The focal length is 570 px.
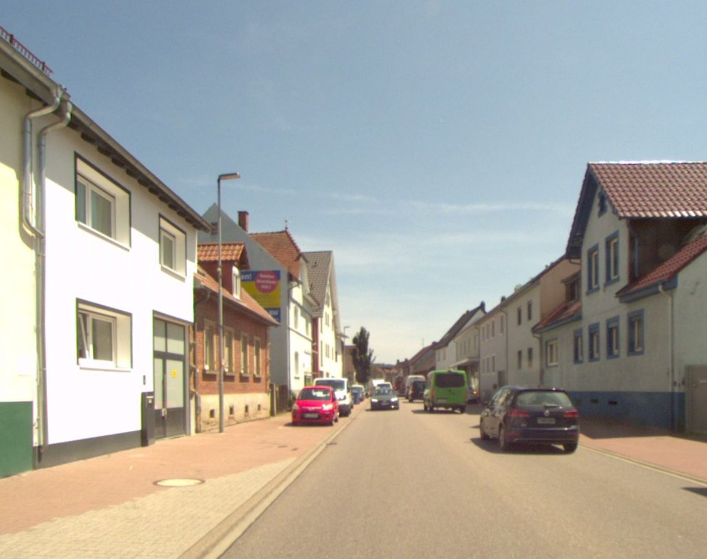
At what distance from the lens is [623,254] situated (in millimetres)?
19995

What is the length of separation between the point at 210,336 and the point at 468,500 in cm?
1386

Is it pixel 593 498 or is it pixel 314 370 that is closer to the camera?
pixel 593 498

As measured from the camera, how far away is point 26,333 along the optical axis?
978 cm

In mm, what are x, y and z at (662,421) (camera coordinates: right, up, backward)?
(9313, -4218, -16208)

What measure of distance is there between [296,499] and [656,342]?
1349 cm

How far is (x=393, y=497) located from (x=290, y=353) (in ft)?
82.3

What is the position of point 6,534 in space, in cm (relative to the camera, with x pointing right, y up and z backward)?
(-384, -281, -611)

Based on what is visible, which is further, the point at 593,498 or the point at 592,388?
the point at 592,388

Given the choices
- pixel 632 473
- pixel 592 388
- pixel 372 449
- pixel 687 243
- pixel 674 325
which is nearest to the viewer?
pixel 632 473

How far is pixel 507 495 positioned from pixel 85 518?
5.78 m

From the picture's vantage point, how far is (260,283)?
33.7 metres

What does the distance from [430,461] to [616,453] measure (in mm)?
4740

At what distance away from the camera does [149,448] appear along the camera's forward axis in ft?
44.8

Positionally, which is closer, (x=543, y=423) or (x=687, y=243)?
(x=543, y=423)

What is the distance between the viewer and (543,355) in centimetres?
2952

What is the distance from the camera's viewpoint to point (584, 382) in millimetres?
23064

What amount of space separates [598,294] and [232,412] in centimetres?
1477

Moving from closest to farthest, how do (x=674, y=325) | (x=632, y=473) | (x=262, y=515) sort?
(x=262, y=515) → (x=632, y=473) → (x=674, y=325)

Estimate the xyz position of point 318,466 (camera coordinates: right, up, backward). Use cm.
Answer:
(-74, -400, -1180)

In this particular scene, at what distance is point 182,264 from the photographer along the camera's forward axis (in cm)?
1713

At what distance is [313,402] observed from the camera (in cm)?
2169

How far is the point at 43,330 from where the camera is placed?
10232mm
